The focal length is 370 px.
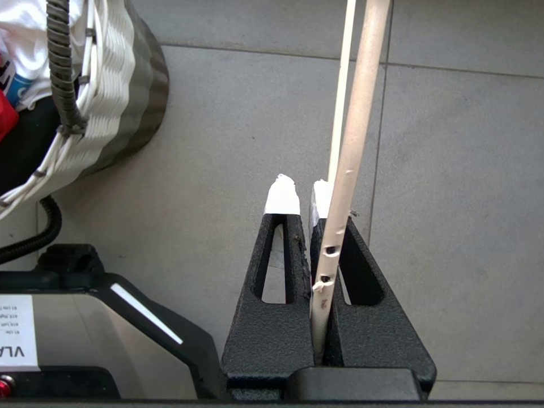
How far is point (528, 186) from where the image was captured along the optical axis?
0.699 meters

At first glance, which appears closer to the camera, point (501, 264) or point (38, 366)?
point (38, 366)

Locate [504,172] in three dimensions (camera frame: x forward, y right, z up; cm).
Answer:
(69.2, 43.8, 6.0)

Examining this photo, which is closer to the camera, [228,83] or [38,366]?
[38,366]

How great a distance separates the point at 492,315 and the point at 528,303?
0.080 m

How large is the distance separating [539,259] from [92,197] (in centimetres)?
86.0

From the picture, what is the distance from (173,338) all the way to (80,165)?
9.72 inches

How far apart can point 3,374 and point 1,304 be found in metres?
0.091

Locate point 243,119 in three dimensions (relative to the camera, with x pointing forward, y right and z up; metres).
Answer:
(0.647, -0.051, 0.149)

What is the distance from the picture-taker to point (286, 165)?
665 mm

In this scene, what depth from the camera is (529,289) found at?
734 millimetres

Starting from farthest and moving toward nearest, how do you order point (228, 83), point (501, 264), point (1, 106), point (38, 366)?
point (501, 264)
point (228, 83)
point (38, 366)
point (1, 106)

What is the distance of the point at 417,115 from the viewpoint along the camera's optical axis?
0.661 metres

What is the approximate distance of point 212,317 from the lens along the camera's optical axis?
702 millimetres

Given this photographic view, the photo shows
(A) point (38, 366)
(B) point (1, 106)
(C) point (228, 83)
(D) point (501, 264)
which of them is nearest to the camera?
(B) point (1, 106)

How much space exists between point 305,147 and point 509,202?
0.409 metres

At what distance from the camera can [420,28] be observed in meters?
0.633

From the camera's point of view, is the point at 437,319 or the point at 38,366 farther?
the point at 437,319

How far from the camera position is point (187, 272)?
686 millimetres

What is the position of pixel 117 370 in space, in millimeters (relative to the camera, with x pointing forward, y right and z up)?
(440, -185, -199)

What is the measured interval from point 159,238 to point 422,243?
1.617ft

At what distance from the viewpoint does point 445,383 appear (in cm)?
74.9

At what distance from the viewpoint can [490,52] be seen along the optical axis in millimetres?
648
